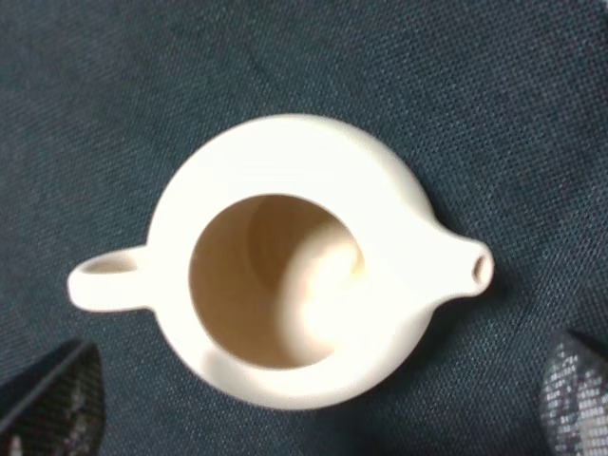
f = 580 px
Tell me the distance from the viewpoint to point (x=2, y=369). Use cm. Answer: It's 23.6 cm away.
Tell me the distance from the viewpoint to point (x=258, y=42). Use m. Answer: About 0.200 m.
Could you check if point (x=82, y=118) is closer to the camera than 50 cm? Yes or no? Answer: Yes
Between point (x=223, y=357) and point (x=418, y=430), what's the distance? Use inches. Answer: That's roughly 3.6 in.
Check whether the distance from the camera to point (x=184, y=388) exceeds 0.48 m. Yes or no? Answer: No
